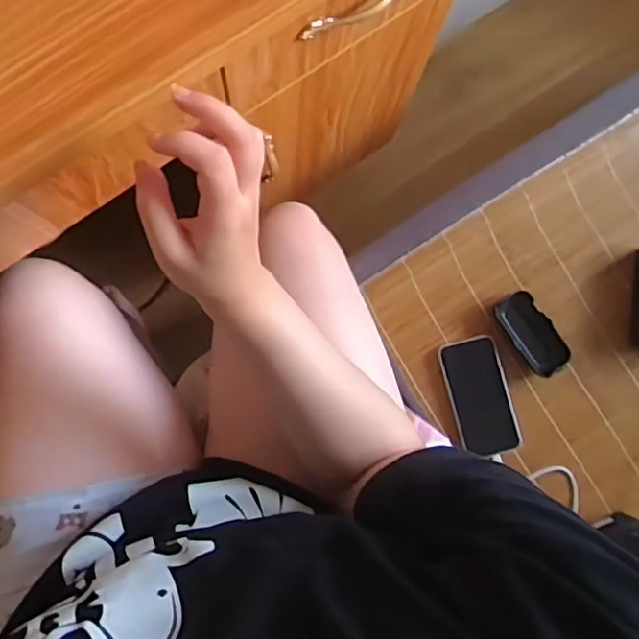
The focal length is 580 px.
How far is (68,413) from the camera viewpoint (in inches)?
21.39

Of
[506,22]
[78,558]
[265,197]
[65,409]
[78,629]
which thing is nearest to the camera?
[78,629]

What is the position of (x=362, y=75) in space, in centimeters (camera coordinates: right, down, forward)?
(5.0, -28.5, 67.2)

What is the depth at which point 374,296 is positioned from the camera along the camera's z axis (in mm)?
732

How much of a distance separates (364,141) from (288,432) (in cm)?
55.9

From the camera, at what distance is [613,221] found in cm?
75.7

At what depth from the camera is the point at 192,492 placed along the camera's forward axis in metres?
0.50

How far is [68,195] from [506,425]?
56.7 centimetres

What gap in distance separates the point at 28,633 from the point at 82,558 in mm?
137

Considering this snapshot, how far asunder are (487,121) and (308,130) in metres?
0.67

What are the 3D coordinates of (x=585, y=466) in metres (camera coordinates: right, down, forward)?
(0.344, 0.190, 0.744)

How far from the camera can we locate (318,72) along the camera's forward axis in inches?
23.31

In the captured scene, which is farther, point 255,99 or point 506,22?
point 506,22

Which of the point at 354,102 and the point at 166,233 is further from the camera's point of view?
the point at 354,102

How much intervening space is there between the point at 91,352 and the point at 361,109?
47.2 centimetres

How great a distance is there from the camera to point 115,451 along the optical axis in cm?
55.2

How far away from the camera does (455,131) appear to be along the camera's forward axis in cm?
131.0

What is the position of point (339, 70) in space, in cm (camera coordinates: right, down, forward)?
(2.1, -26.6, 61.5)

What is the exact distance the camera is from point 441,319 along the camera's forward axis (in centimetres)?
74.3

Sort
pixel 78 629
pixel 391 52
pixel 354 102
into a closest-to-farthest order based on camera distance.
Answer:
pixel 78 629
pixel 391 52
pixel 354 102

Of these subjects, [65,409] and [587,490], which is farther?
[587,490]

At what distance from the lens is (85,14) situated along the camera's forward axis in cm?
38.6

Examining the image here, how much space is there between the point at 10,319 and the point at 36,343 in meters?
0.04
